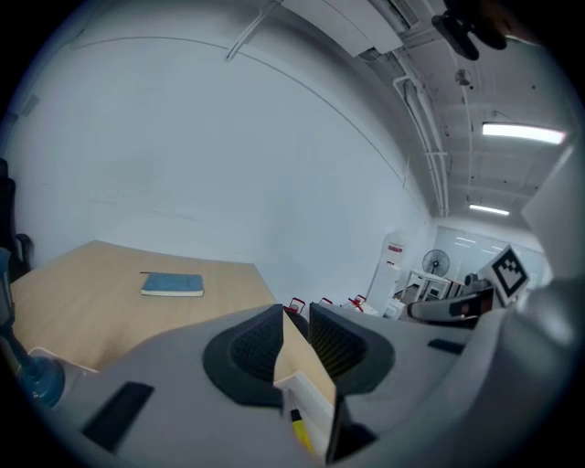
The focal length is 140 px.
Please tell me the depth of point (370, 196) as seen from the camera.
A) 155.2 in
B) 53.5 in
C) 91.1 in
B
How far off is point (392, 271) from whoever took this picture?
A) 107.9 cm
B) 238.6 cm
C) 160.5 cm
C
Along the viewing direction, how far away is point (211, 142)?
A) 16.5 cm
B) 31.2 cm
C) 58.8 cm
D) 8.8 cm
C
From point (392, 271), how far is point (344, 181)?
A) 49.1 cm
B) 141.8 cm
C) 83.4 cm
B
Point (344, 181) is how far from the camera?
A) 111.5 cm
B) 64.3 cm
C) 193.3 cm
A
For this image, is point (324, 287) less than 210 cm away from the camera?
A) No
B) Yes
B
